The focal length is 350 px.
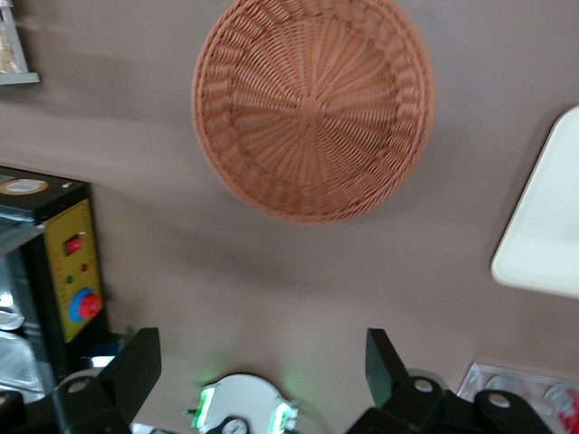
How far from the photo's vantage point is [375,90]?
1.444 ft

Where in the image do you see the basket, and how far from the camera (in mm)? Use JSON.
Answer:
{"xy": [312, 103], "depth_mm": 458}

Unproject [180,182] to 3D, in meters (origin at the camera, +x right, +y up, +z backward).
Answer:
(-0.175, 0.062, -0.549)

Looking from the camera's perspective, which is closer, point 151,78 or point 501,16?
point 501,16

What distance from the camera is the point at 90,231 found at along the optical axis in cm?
59.0

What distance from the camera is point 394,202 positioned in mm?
514

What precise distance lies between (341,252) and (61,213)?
42.6 centimetres

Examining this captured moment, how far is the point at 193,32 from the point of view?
453 mm

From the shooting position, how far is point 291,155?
494mm

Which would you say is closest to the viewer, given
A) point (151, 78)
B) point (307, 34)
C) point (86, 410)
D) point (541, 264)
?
point (86, 410)

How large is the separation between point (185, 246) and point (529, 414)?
564mm

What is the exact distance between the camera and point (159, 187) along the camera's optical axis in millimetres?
559

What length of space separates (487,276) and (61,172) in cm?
70.3

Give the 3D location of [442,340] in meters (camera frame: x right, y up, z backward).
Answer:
(0.263, -0.207, -0.608)

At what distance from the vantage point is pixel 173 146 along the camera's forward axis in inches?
20.69

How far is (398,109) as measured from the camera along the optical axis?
0.444 metres

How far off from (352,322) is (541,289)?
0.981ft

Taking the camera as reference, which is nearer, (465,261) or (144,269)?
(465,261)
